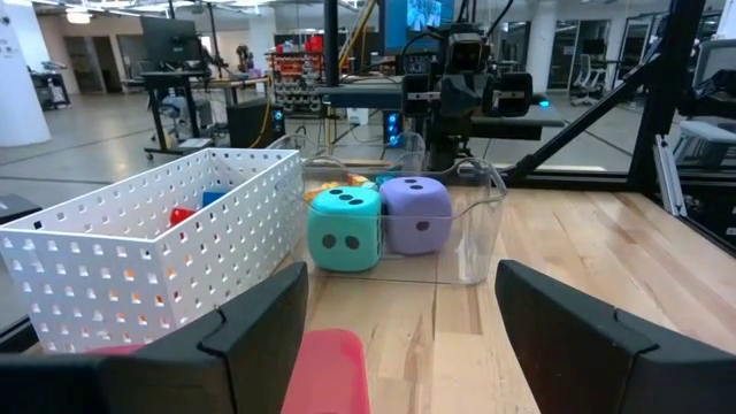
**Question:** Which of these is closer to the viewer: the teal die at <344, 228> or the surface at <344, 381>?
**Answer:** surface at <344, 381>

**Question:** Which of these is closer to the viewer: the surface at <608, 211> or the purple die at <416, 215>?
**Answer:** purple die at <416, 215>

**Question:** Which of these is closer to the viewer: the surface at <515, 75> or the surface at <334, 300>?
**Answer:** surface at <334, 300>

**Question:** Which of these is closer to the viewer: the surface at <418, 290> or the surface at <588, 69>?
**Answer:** surface at <418, 290>

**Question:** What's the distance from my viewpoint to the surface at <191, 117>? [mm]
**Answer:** 4136

